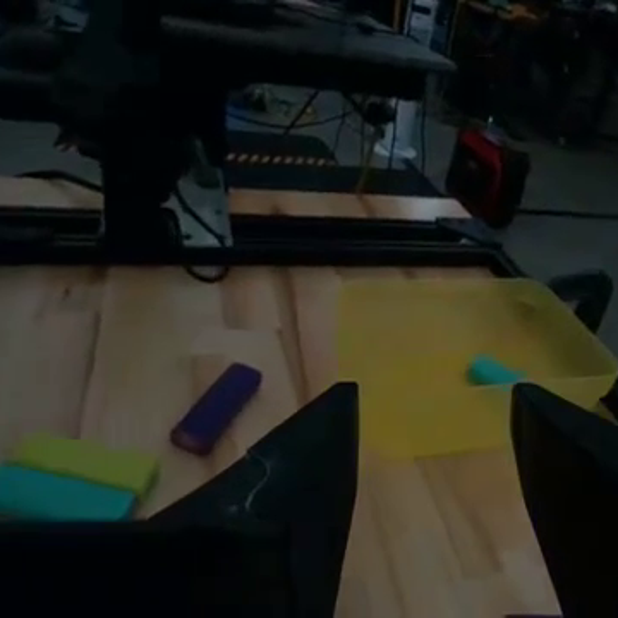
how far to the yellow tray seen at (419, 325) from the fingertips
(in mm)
352 millimetres
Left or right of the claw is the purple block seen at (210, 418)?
Left
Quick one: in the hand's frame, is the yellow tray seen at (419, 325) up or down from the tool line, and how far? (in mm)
116 millimetres down
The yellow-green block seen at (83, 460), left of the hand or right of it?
Left
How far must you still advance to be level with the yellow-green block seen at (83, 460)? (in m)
0.163 metres
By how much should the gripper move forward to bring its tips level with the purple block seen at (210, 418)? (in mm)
211 millimetres
